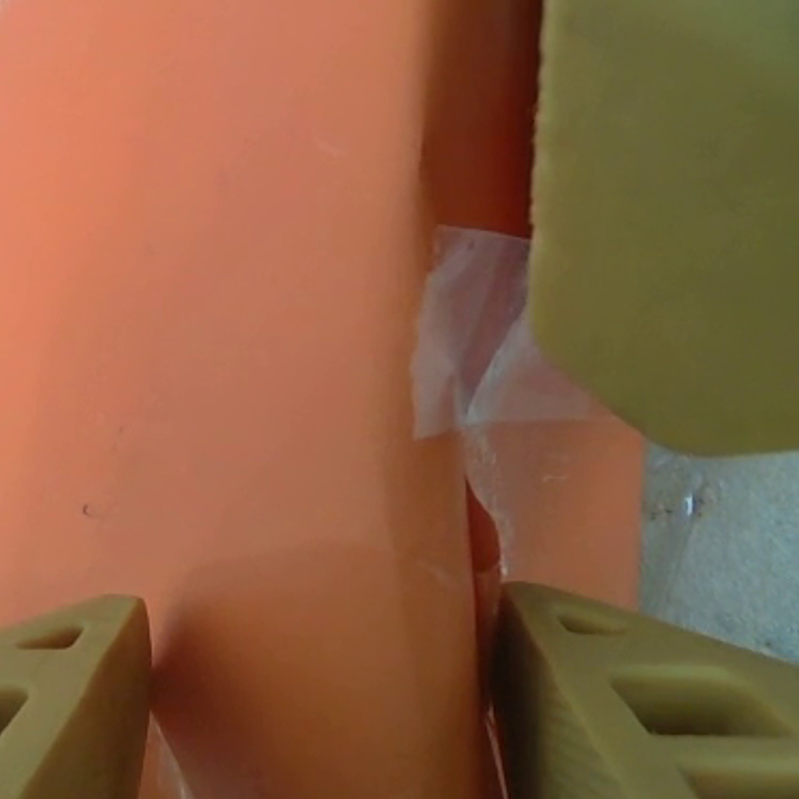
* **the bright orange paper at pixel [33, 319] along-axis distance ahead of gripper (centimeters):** 3.1
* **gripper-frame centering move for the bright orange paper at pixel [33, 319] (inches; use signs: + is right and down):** (-1.5, -0.9)
